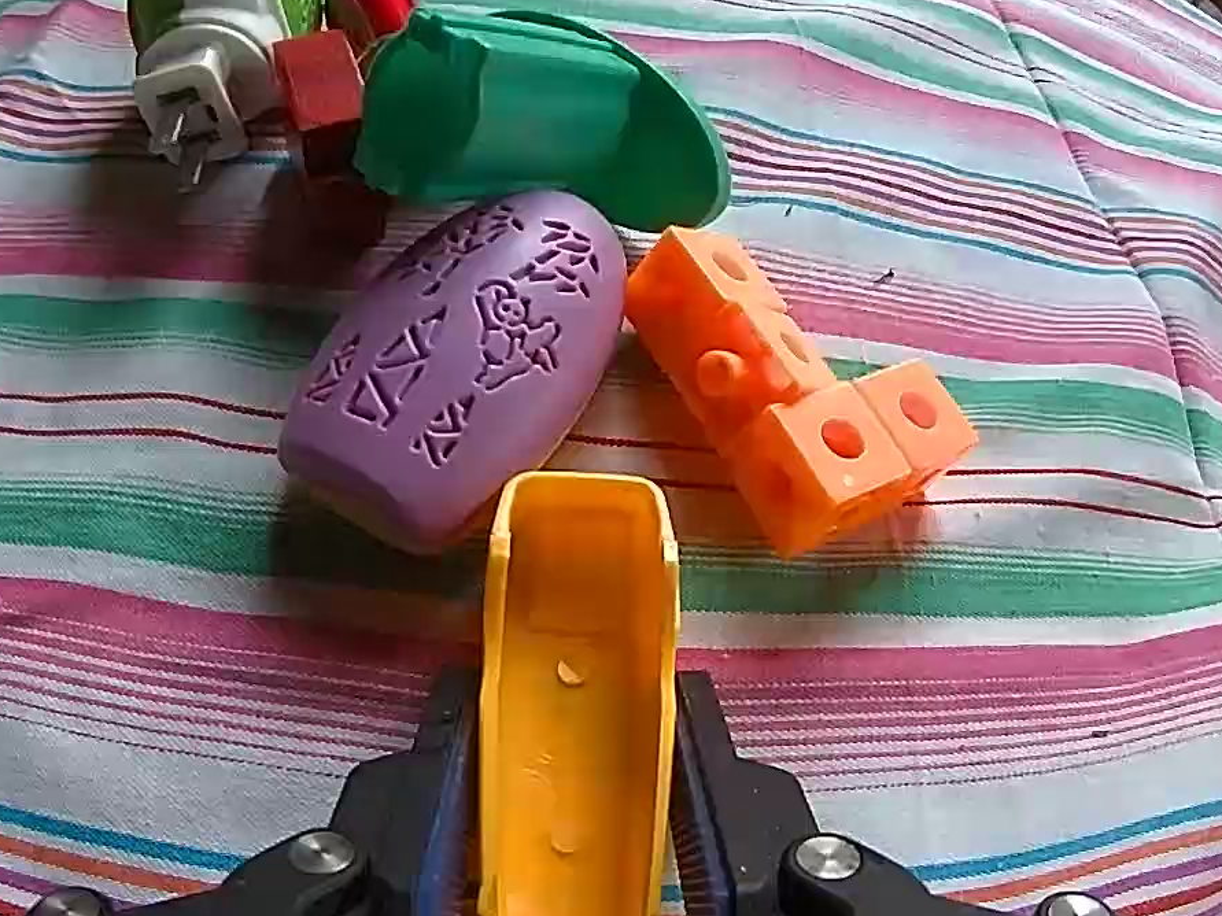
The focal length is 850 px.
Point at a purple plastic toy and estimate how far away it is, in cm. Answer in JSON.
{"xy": [471, 353], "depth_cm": 12.7}
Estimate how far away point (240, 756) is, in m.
0.115
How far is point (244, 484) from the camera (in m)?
0.139
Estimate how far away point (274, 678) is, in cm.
12.2
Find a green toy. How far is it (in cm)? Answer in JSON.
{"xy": [523, 99], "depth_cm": 13.8}
